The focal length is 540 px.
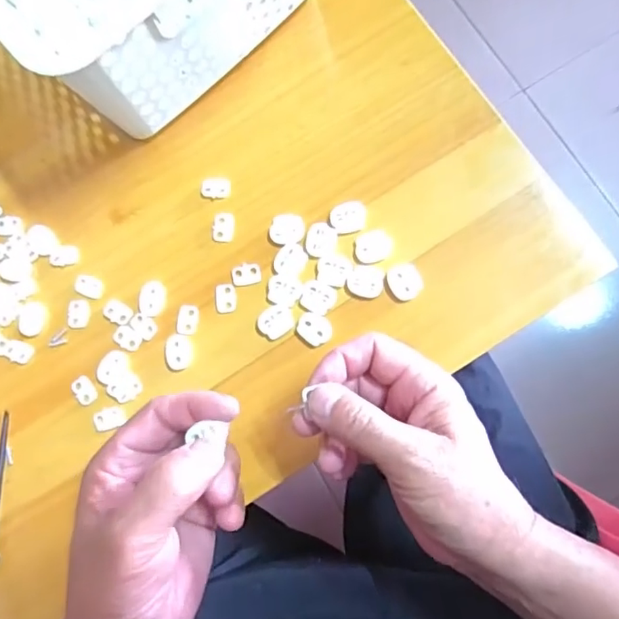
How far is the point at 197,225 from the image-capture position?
0.38 m

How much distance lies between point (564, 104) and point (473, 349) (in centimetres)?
92.7

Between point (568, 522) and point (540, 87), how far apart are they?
0.94 metres

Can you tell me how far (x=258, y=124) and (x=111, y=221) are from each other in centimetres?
12.6

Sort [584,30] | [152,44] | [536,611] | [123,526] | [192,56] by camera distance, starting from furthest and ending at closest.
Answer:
[584,30] → [192,56] → [152,44] → [536,611] → [123,526]

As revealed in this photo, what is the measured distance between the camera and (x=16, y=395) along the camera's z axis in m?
0.37

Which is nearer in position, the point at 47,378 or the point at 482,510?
the point at 482,510

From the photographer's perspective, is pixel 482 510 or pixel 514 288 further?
pixel 514 288

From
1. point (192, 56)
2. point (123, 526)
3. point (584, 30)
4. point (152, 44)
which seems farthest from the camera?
point (584, 30)

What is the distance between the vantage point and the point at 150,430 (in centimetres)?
27.9

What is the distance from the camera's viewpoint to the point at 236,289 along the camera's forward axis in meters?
0.37

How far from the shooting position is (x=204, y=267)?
372 millimetres

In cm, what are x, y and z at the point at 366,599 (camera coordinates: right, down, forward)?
(4.0, 20.5, 38.4)

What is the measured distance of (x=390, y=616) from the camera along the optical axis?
372 mm

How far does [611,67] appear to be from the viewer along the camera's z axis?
3.306ft

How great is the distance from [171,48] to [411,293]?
0.688ft

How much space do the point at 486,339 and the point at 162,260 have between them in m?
0.22

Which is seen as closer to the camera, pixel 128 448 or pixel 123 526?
pixel 123 526

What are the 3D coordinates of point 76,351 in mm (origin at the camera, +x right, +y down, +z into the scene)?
(-160, 29, 372)

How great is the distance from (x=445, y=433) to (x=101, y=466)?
0.17 meters

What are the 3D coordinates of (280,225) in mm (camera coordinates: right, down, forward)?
(-20, -57, 366)

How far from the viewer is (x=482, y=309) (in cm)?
34.7

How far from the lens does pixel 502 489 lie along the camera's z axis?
269 millimetres
